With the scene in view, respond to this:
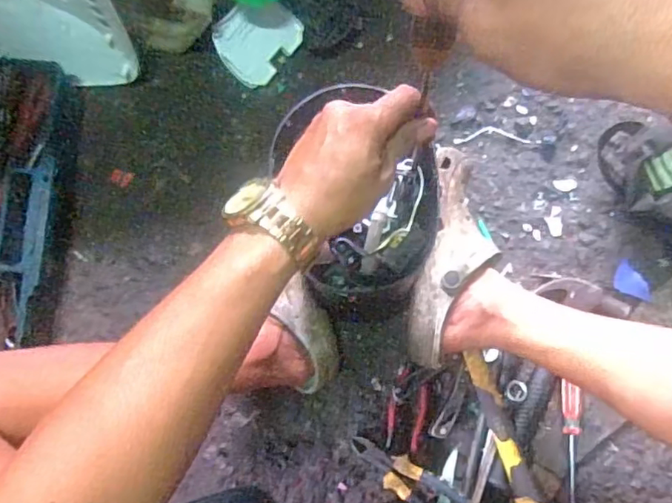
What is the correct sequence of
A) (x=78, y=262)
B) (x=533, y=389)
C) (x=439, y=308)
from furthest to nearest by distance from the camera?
(x=78, y=262), (x=533, y=389), (x=439, y=308)

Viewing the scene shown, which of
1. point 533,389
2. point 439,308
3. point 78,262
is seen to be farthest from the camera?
point 78,262

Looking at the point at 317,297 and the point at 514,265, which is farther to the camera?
the point at 514,265

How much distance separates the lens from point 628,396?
1.684 feet

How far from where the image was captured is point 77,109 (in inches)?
30.41

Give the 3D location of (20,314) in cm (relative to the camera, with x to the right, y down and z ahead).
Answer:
(-38.1, 7.7, 68.7)

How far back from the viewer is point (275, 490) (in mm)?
705

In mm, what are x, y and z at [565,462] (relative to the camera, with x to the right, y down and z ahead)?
(289, 266, 671)

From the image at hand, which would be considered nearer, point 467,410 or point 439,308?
point 439,308

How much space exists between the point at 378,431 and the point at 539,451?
20.5 centimetres

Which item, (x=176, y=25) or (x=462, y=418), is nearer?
(x=462, y=418)

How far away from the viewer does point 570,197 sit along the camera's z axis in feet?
2.47

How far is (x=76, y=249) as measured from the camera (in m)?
0.77

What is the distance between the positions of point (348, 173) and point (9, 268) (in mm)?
566

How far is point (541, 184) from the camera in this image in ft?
2.48

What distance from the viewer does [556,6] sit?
6.87 inches

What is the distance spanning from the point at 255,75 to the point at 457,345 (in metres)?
0.46

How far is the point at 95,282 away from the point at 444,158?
1.605 feet

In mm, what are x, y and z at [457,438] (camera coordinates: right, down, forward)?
(158, 244, 704)

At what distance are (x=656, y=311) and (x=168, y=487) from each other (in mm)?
646

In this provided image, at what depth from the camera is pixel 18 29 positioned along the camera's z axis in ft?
2.52

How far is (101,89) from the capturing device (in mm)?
778

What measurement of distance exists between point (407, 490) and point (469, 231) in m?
0.33
